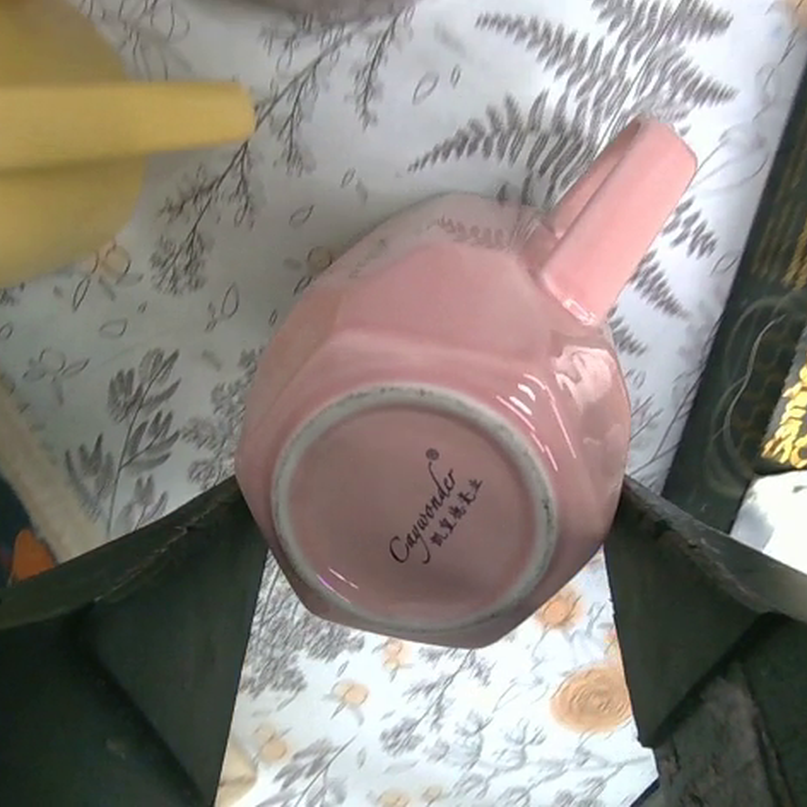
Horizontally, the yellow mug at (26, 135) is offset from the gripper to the left.
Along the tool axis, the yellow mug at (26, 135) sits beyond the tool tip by 3 cm.
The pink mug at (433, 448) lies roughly 5 cm from the fingertips.
